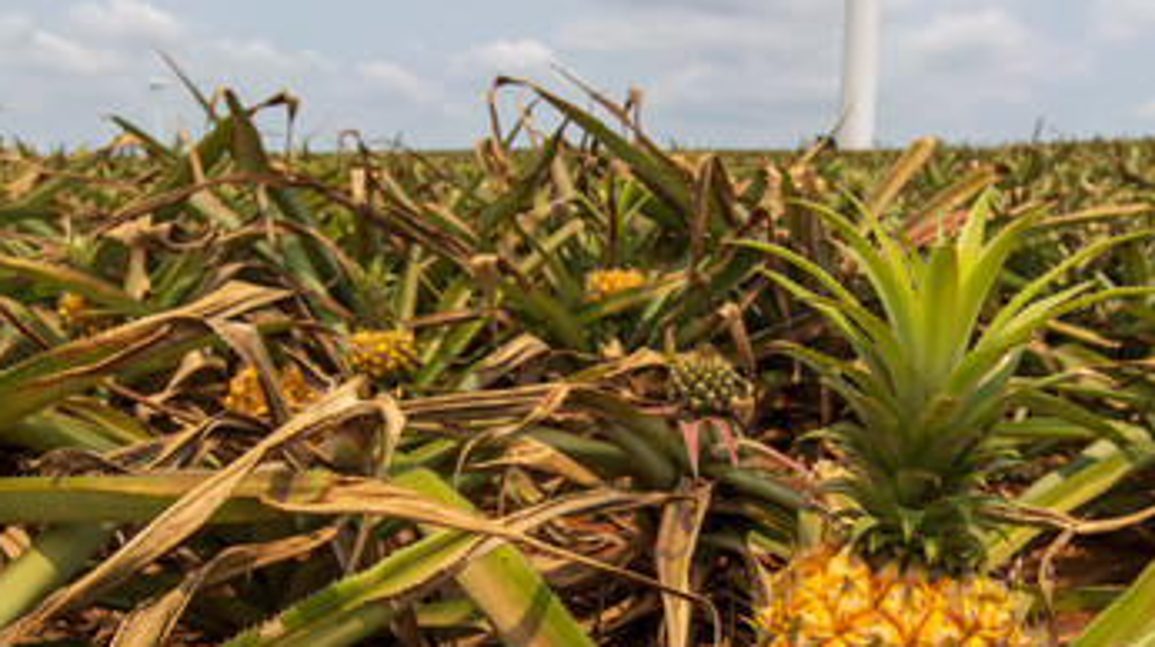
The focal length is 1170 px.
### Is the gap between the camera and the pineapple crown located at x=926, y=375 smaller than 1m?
yes

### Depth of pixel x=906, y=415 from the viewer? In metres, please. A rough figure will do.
0.53m

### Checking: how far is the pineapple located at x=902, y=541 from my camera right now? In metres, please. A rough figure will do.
0.53m

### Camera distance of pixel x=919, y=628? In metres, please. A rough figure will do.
0.50m

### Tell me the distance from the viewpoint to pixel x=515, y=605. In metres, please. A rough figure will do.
0.67m

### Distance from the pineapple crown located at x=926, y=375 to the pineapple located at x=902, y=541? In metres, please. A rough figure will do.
0.08m

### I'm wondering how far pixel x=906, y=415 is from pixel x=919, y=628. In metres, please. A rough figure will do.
0.10m

